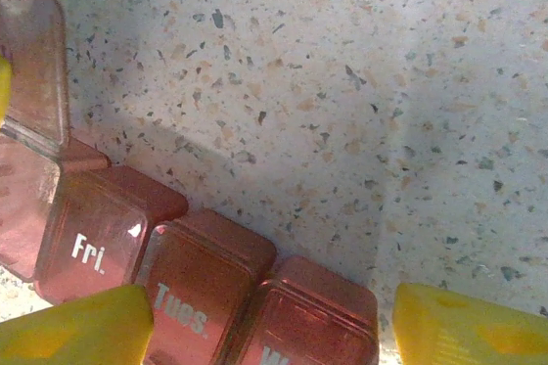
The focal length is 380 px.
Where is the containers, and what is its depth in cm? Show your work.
Position in the image: (175, 264)
Opposite edges: (140, 271), (237, 320)
Size in pixels = √((237 − 140)² + (320 − 271)²) = 109 px
Real size ≈ 2.6 cm
Distance = focal length × real size / size in pixels = 380 × 2.6 / 109 = 9.1 cm
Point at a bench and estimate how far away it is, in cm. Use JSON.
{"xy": [361, 60], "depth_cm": 9.5}
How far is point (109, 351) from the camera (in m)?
0.071
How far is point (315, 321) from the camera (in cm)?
8.3
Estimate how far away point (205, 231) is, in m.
0.093
